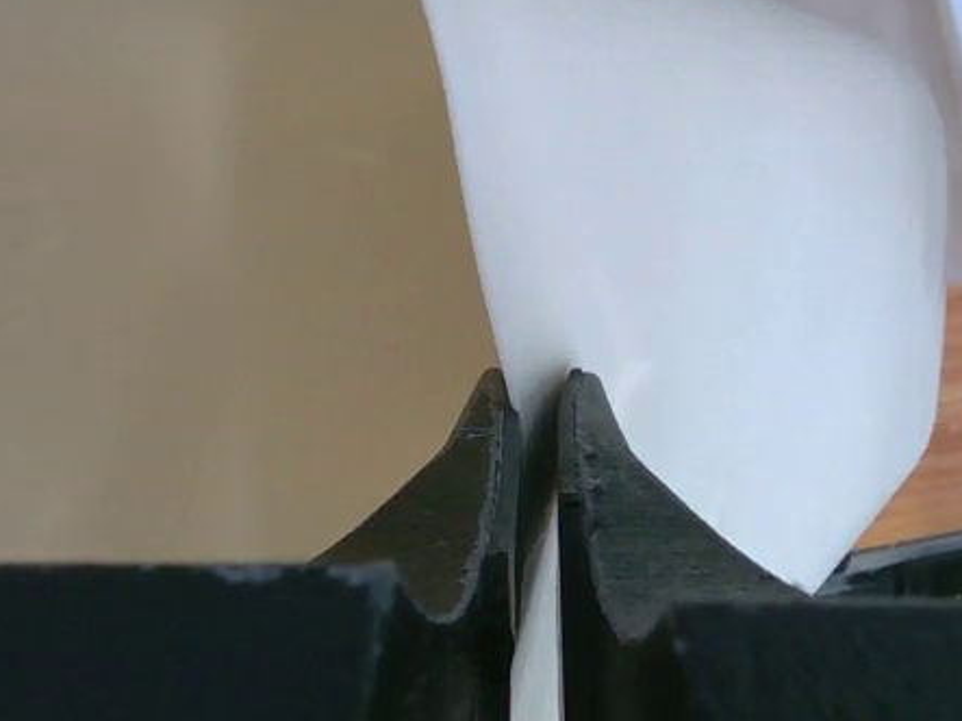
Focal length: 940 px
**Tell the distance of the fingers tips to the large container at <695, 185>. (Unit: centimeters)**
roughly 5.3 cm

